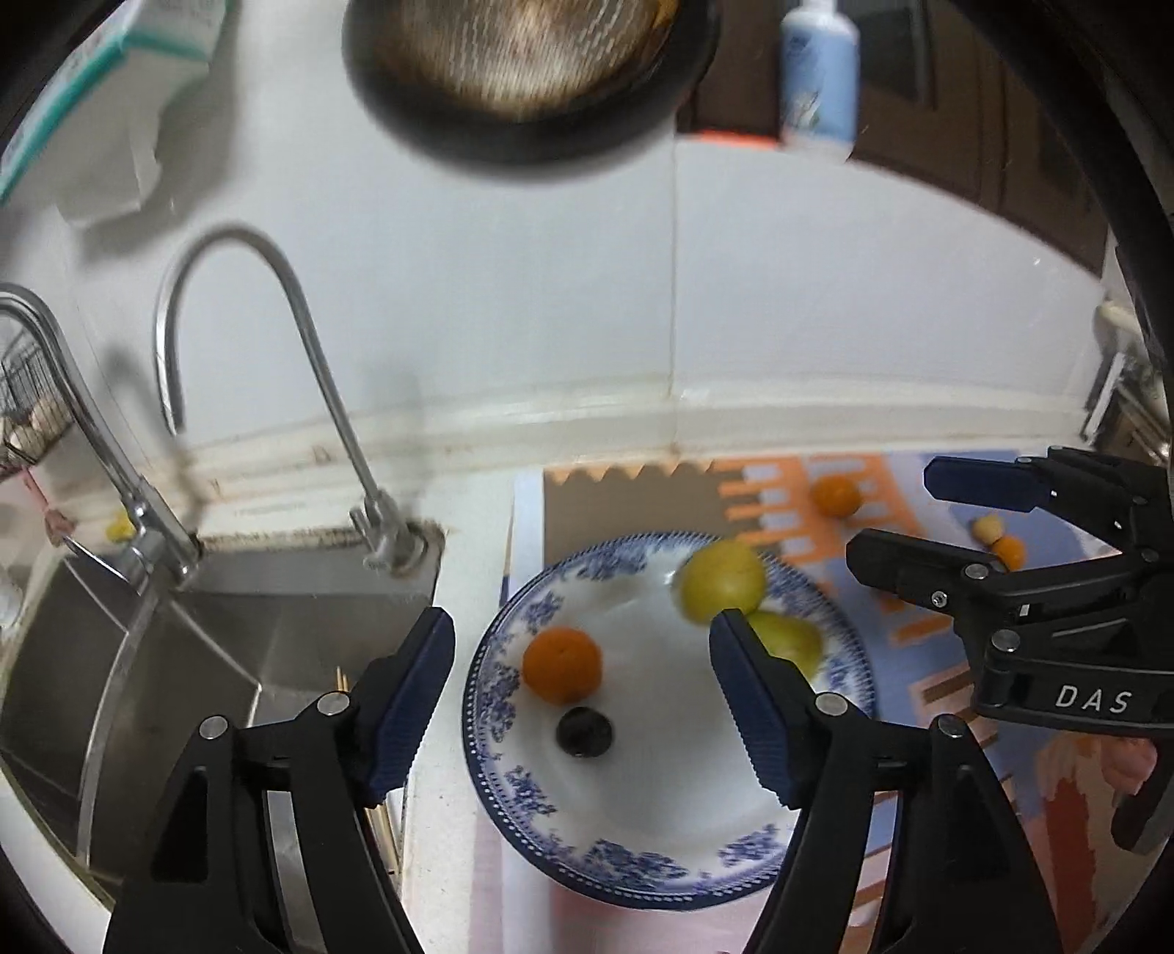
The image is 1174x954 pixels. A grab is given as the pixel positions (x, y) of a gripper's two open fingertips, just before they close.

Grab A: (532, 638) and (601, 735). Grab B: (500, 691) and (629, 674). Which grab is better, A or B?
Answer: B

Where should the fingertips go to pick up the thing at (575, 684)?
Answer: [[505, 685], [621, 663]]

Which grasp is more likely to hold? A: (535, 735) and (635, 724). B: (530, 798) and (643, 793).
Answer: A

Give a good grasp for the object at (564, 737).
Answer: [[537, 741], [634, 729]]

